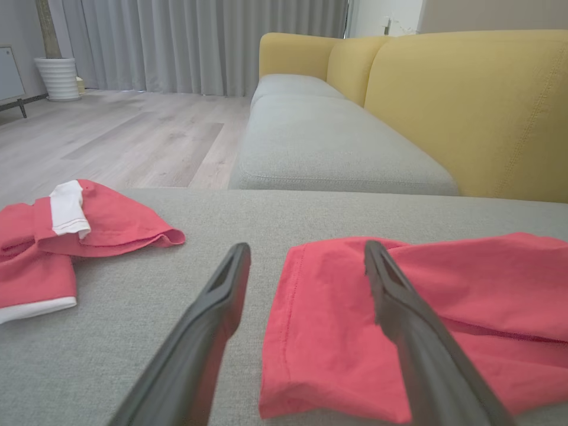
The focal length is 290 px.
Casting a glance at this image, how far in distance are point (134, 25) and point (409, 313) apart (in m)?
4.230

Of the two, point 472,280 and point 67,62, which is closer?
point 472,280

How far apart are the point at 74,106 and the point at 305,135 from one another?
2819mm

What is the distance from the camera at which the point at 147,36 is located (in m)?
3.383

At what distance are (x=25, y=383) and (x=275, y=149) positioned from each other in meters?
0.626

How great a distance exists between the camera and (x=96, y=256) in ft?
0.996

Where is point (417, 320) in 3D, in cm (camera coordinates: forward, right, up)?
(6.9, 3.4, -2.7)

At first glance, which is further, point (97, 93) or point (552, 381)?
point (97, 93)

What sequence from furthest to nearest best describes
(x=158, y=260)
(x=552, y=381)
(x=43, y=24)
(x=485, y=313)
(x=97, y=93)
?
1. (x=97, y=93)
2. (x=43, y=24)
3. (x=158, y=260)
4. (x=485, y=313)
5. (x=552, y=381)

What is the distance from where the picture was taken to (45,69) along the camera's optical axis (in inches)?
108.41

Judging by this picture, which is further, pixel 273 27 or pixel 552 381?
pixel 273 27

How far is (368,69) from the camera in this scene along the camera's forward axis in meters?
1.585

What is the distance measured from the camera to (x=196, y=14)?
10.777 ft

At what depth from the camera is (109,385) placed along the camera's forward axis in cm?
20.2

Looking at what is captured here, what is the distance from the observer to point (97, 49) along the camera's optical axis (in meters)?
3.432

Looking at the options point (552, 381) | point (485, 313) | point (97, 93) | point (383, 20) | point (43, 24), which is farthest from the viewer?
point (97, 93)

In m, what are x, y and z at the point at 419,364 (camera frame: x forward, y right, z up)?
(0.061, 0.030, -0.034)

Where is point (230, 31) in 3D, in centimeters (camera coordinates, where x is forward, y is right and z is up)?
(337.5, -60.3, 206.5)

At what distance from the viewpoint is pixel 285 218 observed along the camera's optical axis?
39.7 centimetres

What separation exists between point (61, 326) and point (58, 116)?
2.798 m

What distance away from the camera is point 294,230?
1.206 feet

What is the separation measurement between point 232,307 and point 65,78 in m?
3.662

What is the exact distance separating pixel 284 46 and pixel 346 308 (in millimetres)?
2879
